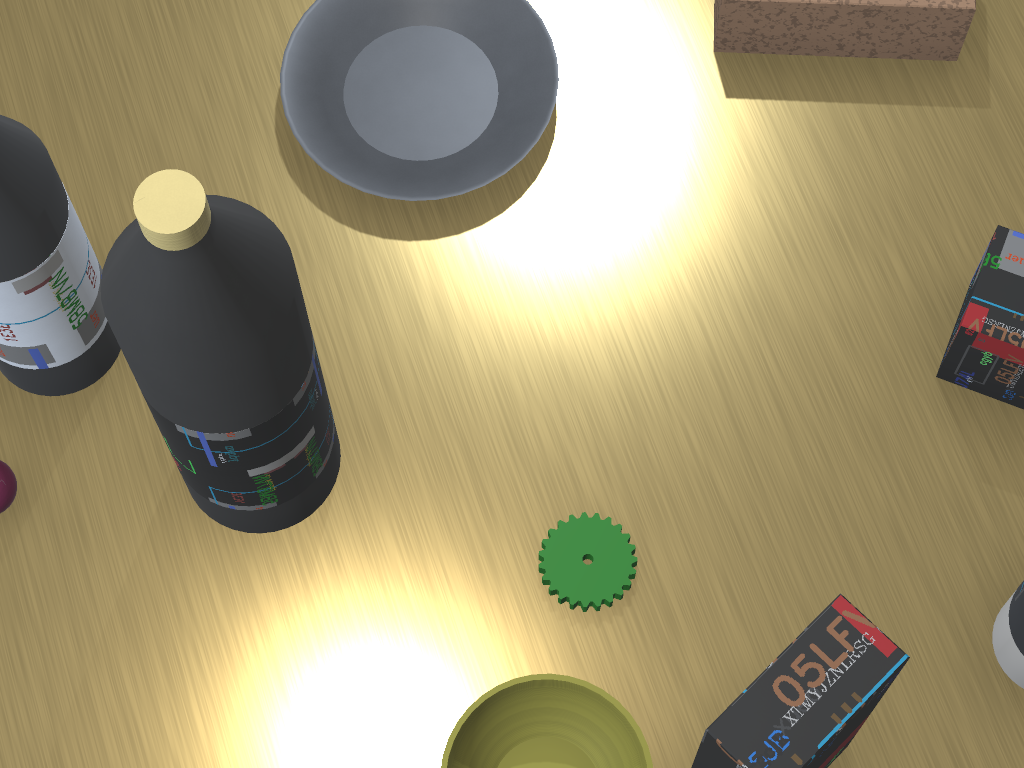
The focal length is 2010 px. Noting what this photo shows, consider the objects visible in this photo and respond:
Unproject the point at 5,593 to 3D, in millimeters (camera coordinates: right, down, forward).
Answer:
(-275, 114, 1092)

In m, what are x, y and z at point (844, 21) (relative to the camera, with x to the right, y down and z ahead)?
(0.195, -0.212, 1.178)

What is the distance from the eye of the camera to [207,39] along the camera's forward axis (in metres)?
1.223

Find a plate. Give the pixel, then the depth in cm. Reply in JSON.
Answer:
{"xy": [419, 92], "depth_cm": 120.3}

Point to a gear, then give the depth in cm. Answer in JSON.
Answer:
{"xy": [580, 575], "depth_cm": 108.3}

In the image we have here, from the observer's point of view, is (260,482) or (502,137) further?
(502,137)

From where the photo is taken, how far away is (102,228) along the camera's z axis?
46.26 inches

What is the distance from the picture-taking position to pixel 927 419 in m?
1.126

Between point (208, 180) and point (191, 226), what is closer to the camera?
point (191, 226)

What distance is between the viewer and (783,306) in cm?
115.3

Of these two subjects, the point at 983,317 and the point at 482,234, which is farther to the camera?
the point at 482,234

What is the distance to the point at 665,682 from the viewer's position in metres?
1.071

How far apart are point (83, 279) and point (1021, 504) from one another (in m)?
0.522

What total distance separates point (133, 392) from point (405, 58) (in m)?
0.262

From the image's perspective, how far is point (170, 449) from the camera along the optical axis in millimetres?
1031

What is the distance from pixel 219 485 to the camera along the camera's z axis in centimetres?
103.4

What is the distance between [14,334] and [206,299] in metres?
0.230

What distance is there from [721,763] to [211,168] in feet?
1.637

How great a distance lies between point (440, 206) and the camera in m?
1.179
